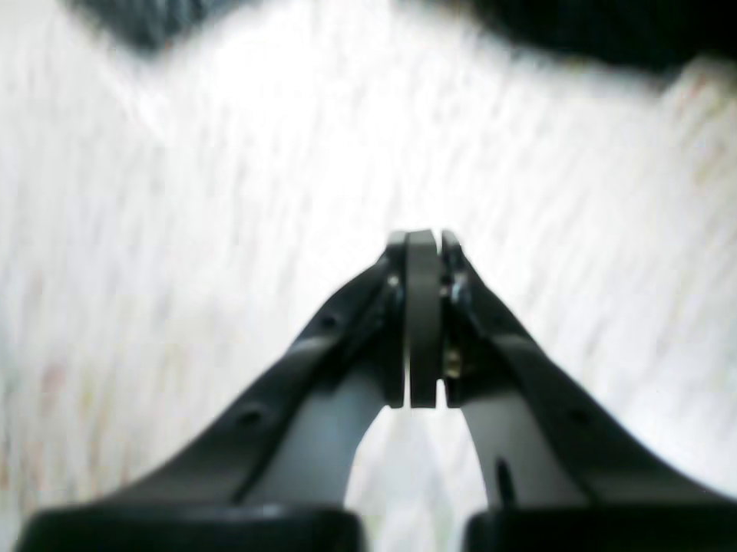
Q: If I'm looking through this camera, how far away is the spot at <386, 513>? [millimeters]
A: I'd estimate 211 millimeters.
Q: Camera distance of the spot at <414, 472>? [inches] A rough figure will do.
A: I'd say 8 inches.
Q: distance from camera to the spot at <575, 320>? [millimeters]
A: I'd estimate 219 millimeters.
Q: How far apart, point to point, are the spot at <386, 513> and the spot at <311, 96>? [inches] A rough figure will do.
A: Around 11 inches.
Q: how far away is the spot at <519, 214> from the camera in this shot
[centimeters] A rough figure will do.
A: I'd say 25 centimeters.
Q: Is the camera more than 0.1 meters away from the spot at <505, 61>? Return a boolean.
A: True
